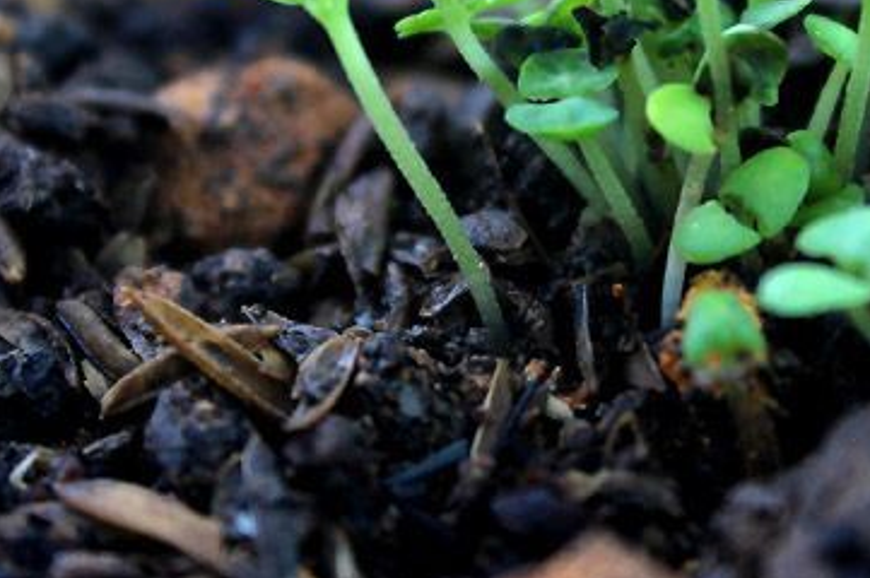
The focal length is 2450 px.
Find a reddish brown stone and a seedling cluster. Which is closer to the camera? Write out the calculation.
Reddish brown stone: pixel (249, 150), depth ~ 14.5 cm
Seedling cluster: pixel (697, 32), depth ~ 12.3 cm
Compare the depths: 12.3 < 14.5
Closer: seedling cluster
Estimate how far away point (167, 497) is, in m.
0.117
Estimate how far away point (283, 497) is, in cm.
11.4
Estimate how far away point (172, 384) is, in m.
0.123
